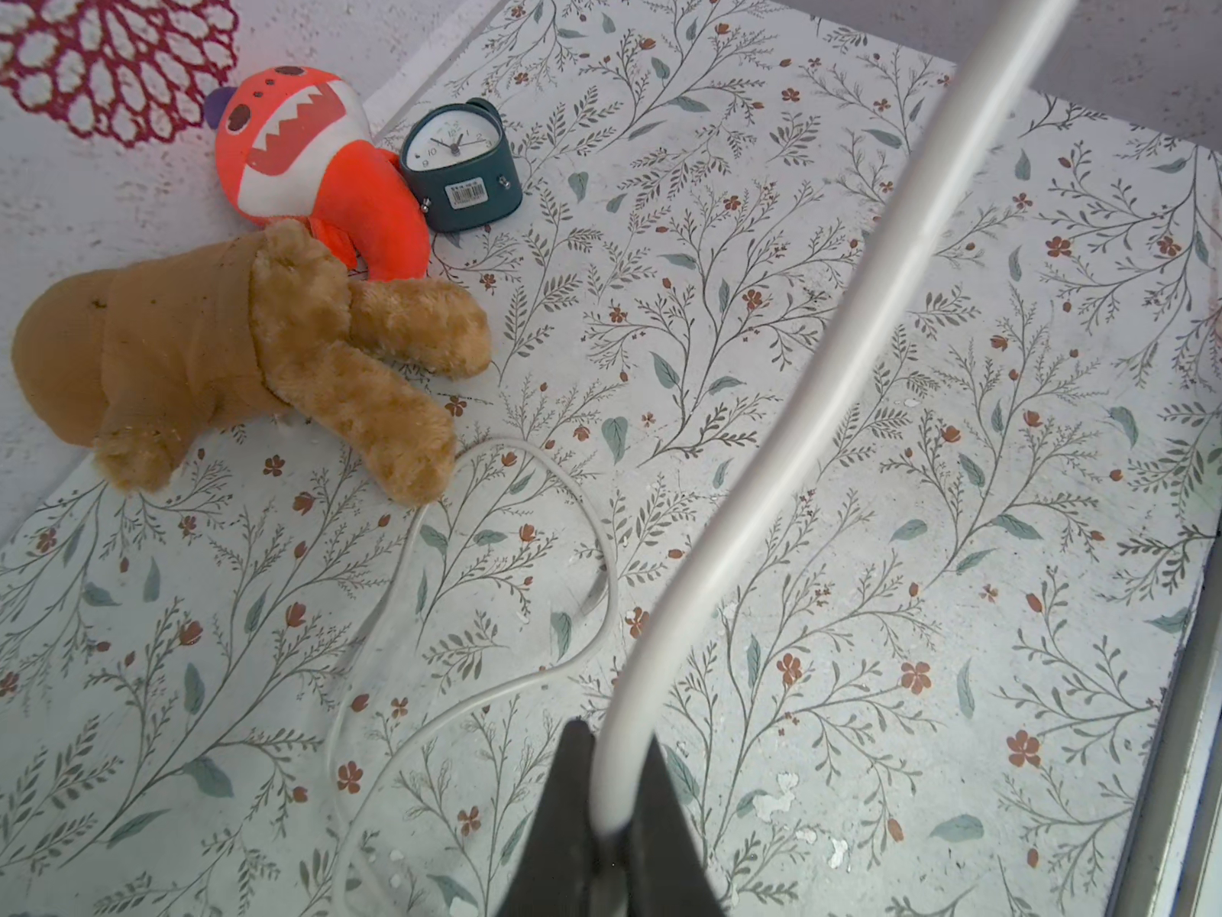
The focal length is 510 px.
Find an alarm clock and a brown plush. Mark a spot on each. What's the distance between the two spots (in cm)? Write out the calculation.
Alarm clock: pixel (459, 173), depth ~ 39.7 cm
Brown plush: pixel (214, 335), depth ~ 30.4 cm
Gap across the image ~ 17.9 cm
Depth gap = 39.7 - 30.4 = 9.3 cm
Distance = sqrt(gap across the image**2 + depth gap**2) = sqrt(17.9**2 + 9.3**2) = 20.2 cm
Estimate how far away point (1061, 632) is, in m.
0.311
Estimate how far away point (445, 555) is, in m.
0.357
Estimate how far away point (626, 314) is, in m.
0.404
